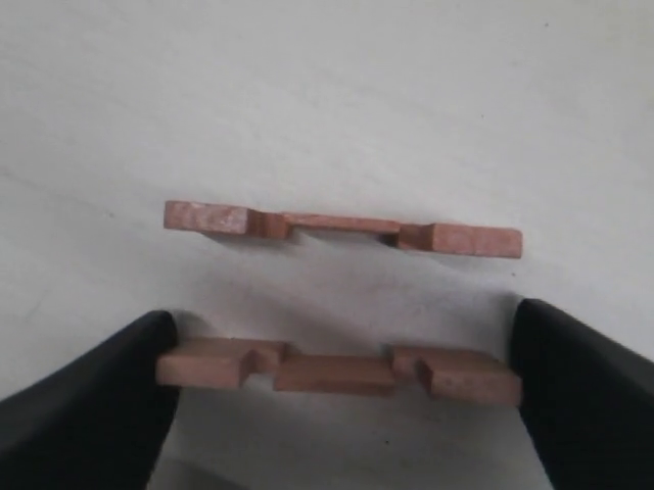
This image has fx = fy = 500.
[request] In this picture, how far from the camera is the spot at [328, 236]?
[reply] Around 13 cm.
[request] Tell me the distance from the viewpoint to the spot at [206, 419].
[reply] That's 13 cm.
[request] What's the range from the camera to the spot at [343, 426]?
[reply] Estimated at 13 cm.
